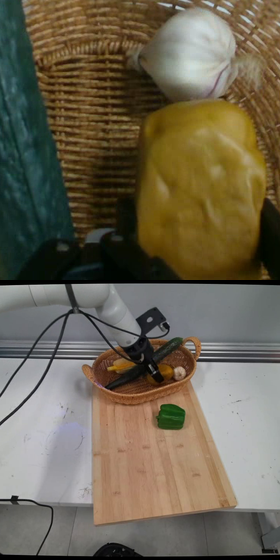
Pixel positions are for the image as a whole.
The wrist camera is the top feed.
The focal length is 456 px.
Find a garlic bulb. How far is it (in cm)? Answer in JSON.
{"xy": [191, 53], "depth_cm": 21.5}
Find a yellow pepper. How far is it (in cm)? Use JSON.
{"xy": [200, 190], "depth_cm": 15.5}
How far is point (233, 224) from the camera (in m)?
0.154
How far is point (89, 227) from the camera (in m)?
0.241
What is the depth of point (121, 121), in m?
0.253
